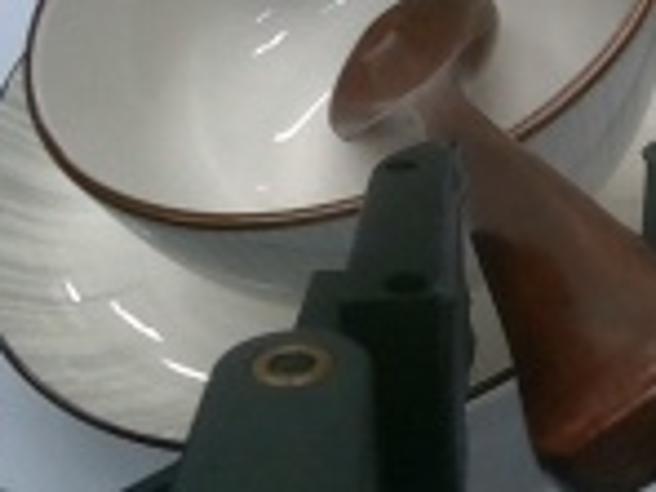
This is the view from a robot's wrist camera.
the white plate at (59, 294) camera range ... 8.6 inches
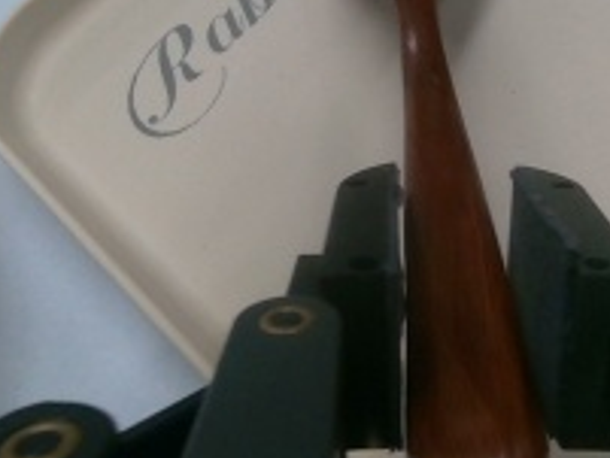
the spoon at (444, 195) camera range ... 4.2 inches
